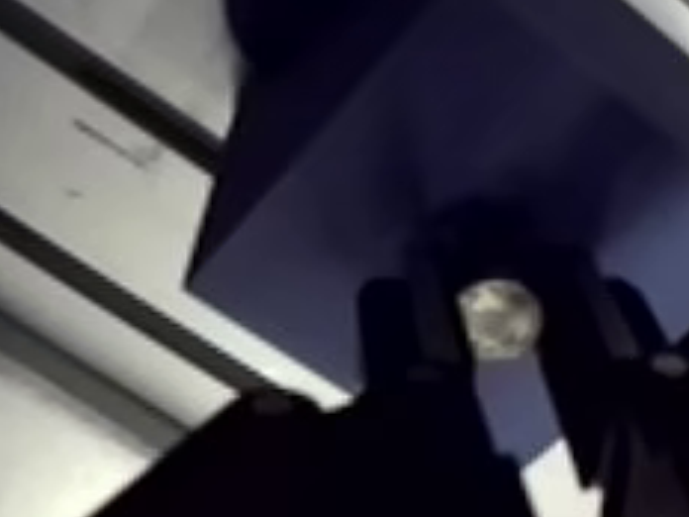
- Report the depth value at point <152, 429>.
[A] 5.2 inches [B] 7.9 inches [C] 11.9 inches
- [C] 11.9 inches
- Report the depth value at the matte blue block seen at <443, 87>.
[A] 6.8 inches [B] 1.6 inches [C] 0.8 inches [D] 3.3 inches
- [A] 6.8 inches
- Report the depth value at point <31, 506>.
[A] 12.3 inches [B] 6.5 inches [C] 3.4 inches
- [A] 12.3 inches
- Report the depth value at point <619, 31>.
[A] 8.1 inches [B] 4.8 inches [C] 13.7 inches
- [A] 8.1 inches
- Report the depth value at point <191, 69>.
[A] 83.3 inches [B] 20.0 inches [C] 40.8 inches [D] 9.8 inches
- [D] 9.8 inches
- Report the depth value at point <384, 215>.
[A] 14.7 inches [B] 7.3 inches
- [B] 7.3 inches
